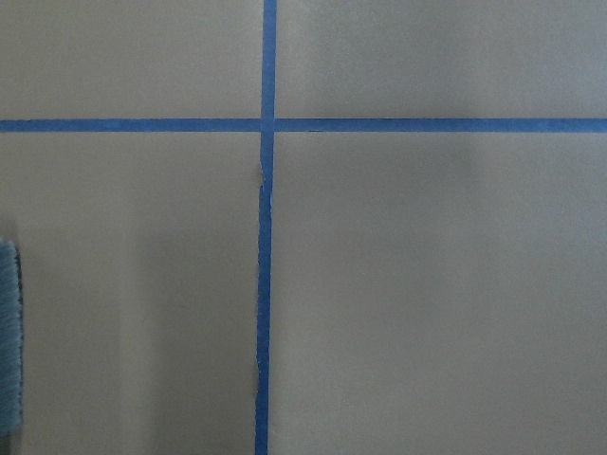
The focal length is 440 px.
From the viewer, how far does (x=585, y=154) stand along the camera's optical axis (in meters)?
0.32

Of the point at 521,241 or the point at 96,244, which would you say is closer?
the point at 521,241

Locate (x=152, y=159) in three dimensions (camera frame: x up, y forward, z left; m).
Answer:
(0.051, 0.336, 0.117)

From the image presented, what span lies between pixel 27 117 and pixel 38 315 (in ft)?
0.51

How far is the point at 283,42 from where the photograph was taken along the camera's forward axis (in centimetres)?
32.9

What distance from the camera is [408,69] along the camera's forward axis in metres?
0.32

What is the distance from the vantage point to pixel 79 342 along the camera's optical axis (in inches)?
13.37

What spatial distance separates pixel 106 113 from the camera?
33.8cm

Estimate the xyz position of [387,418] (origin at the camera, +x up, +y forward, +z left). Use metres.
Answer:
(-0.142, 0.323, -0.061)

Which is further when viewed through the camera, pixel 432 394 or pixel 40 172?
pixel 40 172

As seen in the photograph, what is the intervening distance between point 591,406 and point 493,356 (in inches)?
3.04

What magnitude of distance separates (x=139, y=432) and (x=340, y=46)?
0.33m

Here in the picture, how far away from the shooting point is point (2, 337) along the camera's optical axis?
0.33 m

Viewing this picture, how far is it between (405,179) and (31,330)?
0.31m

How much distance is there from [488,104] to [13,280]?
380 millimetres

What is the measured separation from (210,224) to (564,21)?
29.9 cm

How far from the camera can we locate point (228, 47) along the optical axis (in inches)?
13.08

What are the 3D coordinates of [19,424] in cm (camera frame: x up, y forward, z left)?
(-15.6, 34.3, 22.4)

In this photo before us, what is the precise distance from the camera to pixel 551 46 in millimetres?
316

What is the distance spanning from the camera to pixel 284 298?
329 mm

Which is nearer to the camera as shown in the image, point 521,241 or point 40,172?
point 521,241
